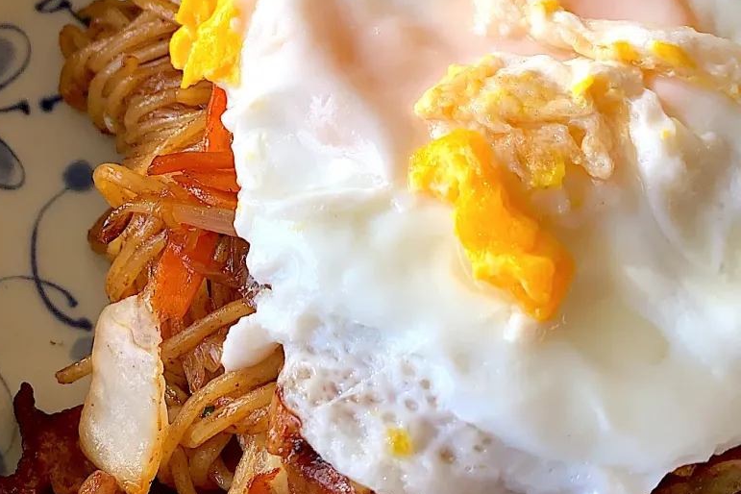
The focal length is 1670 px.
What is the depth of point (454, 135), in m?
0.336
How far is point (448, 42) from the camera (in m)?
0.361
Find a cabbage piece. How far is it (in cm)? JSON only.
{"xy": [126, 396], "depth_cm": 36.9}
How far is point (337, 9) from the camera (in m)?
0.366
